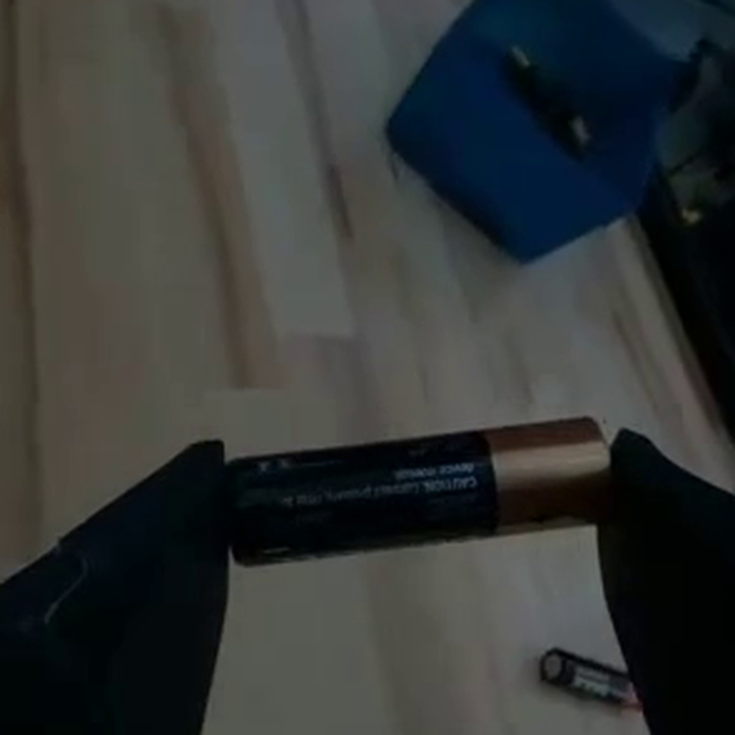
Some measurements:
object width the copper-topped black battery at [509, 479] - 12 mm
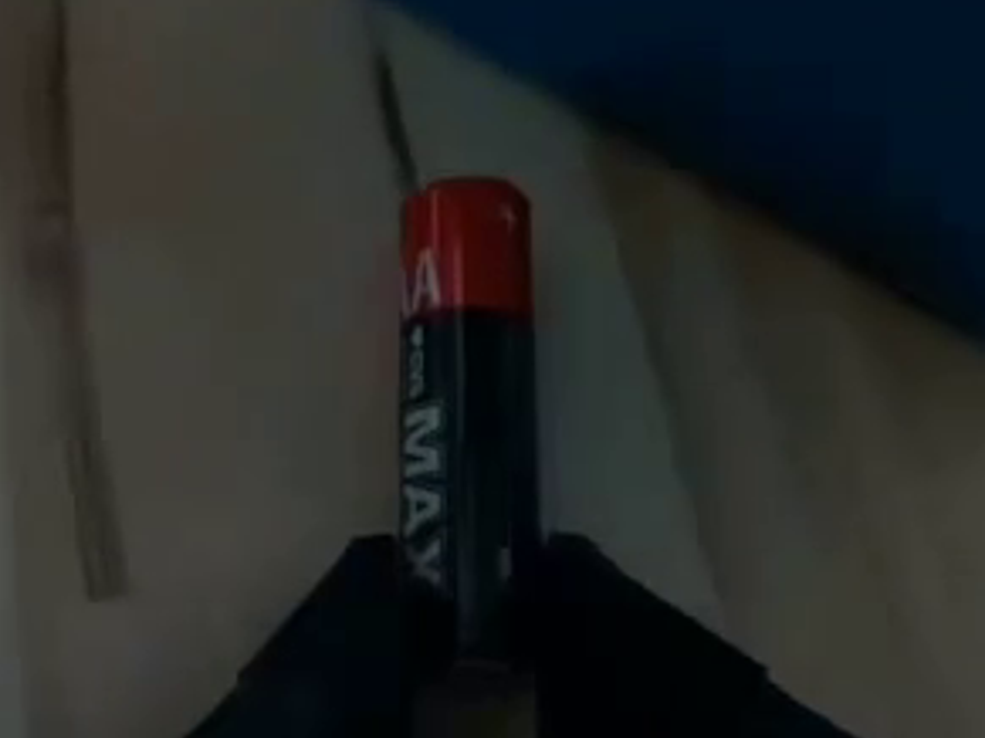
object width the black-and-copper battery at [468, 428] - 12 mm
